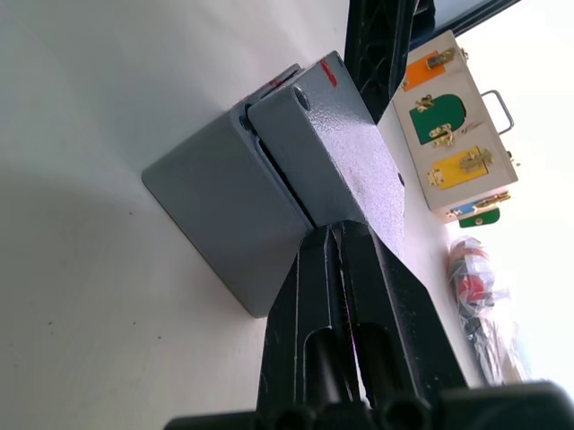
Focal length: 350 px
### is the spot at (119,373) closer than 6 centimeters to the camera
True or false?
False.

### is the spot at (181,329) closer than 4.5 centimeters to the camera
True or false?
False.

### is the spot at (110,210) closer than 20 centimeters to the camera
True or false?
True.

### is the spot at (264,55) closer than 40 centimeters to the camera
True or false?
True.

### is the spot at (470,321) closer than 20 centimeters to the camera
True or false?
False.

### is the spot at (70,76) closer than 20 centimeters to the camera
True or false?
True.

